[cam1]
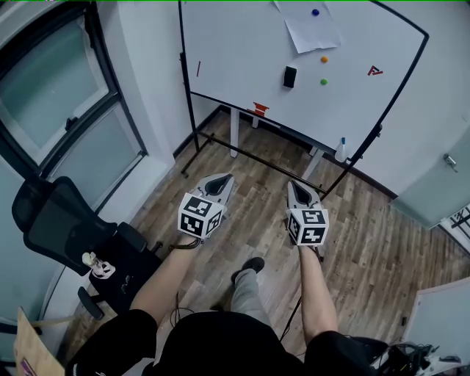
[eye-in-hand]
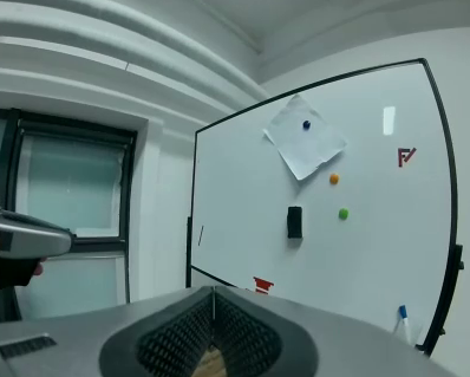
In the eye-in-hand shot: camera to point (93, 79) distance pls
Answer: 0.833 meters
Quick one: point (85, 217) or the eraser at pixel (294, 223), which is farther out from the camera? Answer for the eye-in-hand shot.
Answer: point (85, 217)
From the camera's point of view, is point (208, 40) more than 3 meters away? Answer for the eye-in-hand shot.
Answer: no
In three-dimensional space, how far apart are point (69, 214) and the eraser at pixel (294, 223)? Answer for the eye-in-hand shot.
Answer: 1.379 meters
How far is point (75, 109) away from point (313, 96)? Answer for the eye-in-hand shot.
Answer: 1.336 meters
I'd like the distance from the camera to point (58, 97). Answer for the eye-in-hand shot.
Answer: 0.685 meters
